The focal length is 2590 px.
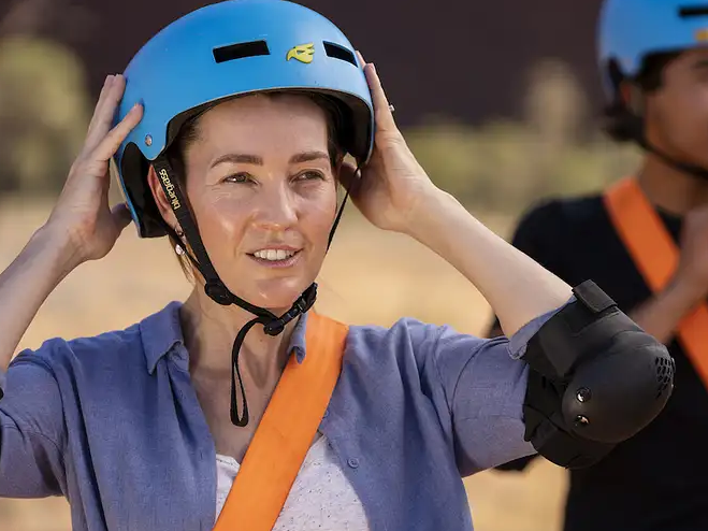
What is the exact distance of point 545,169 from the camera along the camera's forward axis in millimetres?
16095

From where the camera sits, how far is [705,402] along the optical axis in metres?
5.96

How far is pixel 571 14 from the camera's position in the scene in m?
15.1

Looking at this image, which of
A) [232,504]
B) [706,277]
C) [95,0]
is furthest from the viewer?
[95,0]

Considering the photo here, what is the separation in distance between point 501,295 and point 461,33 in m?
10.3

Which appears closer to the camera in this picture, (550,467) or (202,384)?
(202,384)

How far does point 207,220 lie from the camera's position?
14.8 feet

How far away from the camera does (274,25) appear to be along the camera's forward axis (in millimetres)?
4657

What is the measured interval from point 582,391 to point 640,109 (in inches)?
106

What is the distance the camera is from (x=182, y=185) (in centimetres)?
464

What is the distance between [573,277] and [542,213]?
0.31 metres

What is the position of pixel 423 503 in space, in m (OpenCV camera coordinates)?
(0.12, 0.41, 4.42)

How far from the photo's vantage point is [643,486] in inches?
233

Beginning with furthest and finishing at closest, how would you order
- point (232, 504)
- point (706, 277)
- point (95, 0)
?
point (95, 0) → point (706, 277) → point (232, 504)

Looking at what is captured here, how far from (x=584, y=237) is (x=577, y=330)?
210 centimetres

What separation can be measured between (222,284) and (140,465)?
423 millimetres

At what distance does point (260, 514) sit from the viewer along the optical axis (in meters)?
4.19

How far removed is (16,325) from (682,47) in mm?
2584

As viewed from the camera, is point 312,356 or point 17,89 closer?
point 312,356

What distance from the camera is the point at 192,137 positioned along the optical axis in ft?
15.1

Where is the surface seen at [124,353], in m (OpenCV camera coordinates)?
(-0.41, 0.16, 4.63)

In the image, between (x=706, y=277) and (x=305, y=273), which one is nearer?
(x=305, y=273)

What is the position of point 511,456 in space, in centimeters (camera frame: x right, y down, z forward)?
(28, 33, 452)
